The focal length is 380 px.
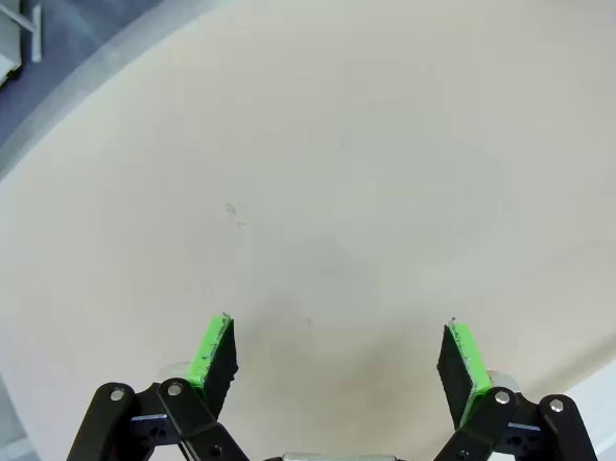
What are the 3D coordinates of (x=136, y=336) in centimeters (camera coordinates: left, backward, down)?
(13.0, -25.9, 8.0)

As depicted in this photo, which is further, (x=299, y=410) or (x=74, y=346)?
(x=74, y=346)

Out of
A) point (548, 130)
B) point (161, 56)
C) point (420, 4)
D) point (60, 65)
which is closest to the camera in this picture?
point (548, 130)

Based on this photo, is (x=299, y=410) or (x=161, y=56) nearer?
(x=299, y=410)

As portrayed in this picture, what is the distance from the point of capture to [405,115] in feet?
0.803

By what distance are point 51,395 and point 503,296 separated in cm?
38.4

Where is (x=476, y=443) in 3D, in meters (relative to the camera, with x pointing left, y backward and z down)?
(-0.040, -0.074, 0.051)

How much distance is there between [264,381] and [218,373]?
0.447ft

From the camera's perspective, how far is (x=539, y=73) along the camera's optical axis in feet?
0.758

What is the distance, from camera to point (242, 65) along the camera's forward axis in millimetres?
270

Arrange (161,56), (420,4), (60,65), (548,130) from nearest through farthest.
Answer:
(548,130) → (420,4) → (161,56) → (60,65)

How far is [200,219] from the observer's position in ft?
0.854

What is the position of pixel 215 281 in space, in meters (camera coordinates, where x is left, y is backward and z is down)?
(0.063, -0.253, 0.035)

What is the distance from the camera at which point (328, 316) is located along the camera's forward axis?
237 mm

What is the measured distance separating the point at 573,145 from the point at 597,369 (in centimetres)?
16.3

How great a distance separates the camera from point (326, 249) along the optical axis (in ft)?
0.797

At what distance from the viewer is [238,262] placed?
0.252 m

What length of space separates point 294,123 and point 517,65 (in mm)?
174

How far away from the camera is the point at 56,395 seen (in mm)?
268

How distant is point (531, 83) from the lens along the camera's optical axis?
231 mm

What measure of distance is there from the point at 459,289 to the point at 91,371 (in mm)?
290

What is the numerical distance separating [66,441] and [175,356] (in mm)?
169

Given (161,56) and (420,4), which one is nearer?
(420,4)
